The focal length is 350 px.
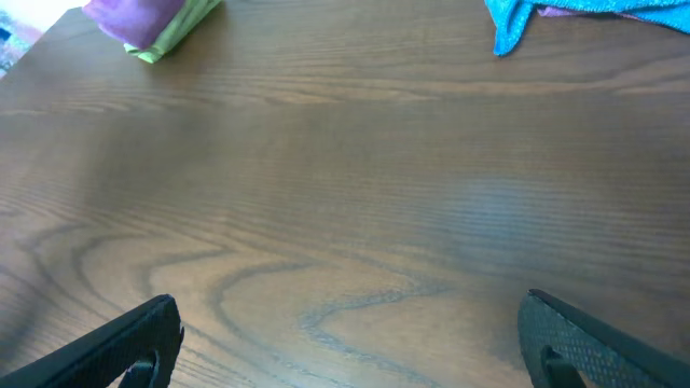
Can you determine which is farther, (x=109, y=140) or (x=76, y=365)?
(x=109, y=140)

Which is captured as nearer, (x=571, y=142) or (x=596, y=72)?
(x=571, y=142)

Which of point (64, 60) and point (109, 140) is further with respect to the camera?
point (64, 60)

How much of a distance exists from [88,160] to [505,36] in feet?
1.77

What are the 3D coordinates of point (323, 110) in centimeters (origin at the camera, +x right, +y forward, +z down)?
(-1.9, 38.0, -8.9)

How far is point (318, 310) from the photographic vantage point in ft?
0.88

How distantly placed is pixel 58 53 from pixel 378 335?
0.88 metres

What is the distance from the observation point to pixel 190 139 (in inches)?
16.96

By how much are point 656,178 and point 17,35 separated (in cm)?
139.5

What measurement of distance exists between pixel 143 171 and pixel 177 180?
0.06m

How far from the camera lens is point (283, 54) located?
0.46m

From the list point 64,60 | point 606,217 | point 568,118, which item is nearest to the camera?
point 606,217

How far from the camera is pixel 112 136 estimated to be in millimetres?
493

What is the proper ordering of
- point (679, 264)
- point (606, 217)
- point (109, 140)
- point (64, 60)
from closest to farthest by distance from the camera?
point (679, 264), point (606, 217), point (109, 140), point (64, 60)

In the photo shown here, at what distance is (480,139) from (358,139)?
0.11 m

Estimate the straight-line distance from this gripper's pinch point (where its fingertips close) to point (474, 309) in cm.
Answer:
17.2

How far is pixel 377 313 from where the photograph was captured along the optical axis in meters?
0.25

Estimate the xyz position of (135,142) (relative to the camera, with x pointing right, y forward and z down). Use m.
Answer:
(-0.277, 0.466, -0.066)

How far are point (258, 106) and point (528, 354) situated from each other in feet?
1.28

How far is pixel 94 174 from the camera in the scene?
0.46 m

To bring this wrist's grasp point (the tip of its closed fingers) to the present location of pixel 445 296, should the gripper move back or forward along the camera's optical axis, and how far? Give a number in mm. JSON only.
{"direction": "forward", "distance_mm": 150}

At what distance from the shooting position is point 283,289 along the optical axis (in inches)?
11.36

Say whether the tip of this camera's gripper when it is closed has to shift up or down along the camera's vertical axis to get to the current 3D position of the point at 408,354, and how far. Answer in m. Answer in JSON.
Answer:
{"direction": "down", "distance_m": 0.074}

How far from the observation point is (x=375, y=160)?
32.4cm

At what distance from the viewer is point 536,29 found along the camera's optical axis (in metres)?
0.34

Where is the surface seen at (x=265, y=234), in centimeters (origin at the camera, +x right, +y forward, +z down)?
(-7.0, 32.2, 3.9)

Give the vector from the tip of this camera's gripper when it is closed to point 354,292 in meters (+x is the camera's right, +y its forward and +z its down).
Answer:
(0.010, 0.173, 0.042)
